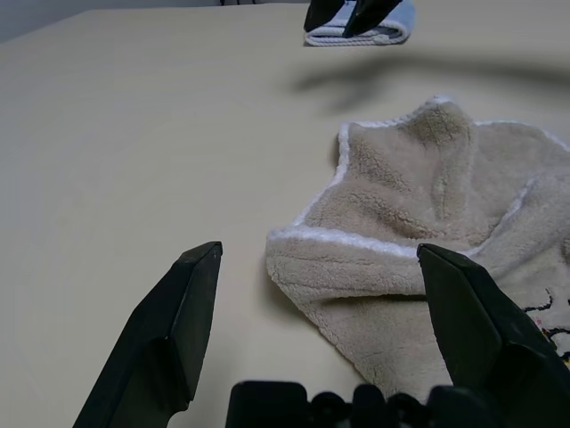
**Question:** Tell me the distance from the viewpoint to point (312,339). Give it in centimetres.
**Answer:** roughly 19.6 cm

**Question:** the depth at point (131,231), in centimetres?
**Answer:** roughly 28.2 cm

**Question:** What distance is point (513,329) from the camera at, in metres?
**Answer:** roughly 0.072 m

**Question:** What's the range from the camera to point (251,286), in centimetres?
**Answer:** roughly 22.3 cm

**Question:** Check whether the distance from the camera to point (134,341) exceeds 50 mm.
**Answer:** yes

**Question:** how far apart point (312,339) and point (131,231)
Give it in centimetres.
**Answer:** roughly 17.6 cm

